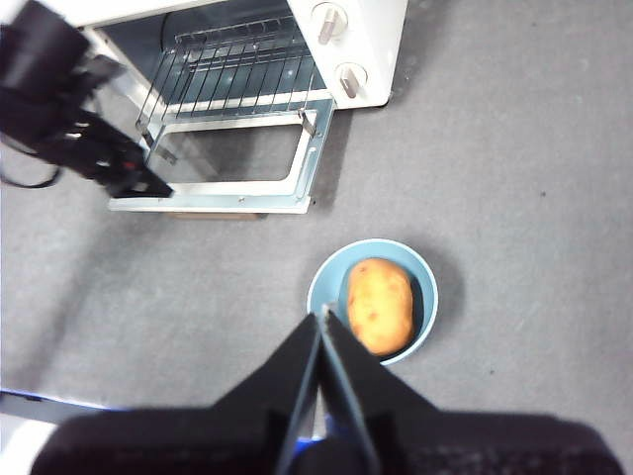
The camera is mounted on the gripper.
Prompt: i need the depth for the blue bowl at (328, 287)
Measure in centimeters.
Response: 45.1 centimeters

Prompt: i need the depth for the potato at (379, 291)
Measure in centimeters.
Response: 40.0 centimeters

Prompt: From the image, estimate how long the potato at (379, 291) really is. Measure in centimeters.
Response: 8.7 centimeters

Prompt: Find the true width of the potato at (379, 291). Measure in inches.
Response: 2.3 inches

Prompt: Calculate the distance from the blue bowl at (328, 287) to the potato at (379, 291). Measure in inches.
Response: 2.7 inches

